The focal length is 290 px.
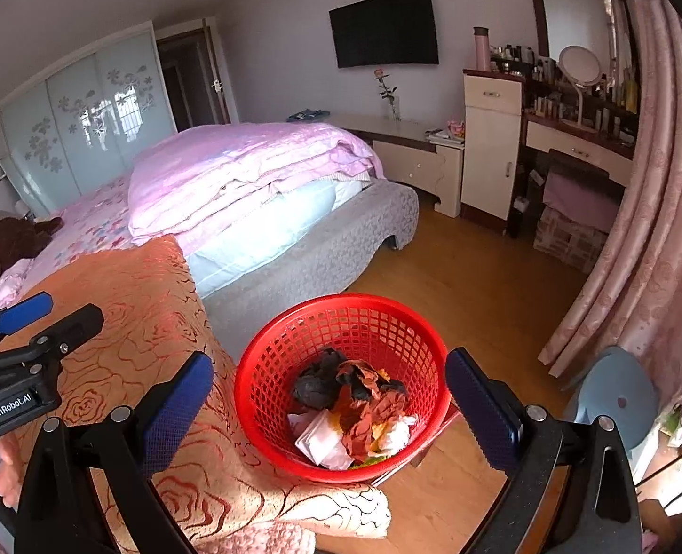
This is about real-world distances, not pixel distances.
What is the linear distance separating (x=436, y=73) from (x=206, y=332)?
72.80 inches

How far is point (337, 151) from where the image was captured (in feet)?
3.189

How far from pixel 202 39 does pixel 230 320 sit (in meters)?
4.273

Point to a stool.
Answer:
[614,398]

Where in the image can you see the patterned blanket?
[144,341]

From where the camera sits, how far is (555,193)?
1.019 m

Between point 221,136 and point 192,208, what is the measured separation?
0.703m

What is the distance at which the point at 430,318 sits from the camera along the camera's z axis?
3.203 ft

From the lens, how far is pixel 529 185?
3.961ft

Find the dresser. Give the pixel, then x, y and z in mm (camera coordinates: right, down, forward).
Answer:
[492,144], at (688, -594, 1079)

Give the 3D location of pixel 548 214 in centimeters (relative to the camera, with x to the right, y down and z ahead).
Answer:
(97.1, -28.5, 107.3)

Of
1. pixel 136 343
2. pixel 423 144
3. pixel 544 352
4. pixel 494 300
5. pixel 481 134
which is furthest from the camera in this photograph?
pixel 423 144

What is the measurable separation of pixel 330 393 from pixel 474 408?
0.796ft

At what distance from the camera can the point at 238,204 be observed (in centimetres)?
79.5

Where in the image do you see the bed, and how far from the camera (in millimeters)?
[247, 191], 804 millimeters

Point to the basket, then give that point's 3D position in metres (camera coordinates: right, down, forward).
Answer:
(344,388), at (0.004, 0.112, 0.275)

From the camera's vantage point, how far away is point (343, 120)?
6.512 ft

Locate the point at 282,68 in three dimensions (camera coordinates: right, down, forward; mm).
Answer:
(-588, -2179, 2408)

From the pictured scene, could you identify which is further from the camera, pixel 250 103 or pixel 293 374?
pixel 250 103

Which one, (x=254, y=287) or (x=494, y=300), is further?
(x=494, y=300)

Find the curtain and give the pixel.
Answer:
(652, 247)

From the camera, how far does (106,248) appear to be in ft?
2.400

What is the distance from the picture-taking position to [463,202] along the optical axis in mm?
1407
